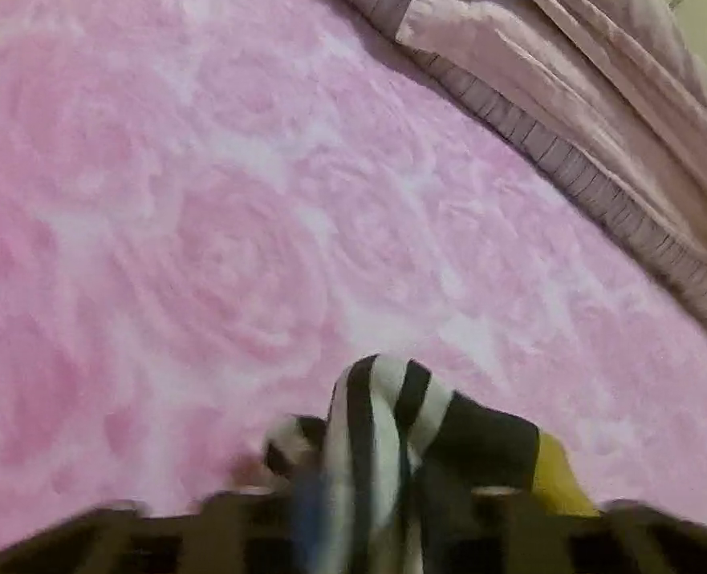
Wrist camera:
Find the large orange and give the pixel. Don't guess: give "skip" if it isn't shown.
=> skip
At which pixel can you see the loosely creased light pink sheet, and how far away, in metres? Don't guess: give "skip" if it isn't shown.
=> (618, 74), 0.600 m
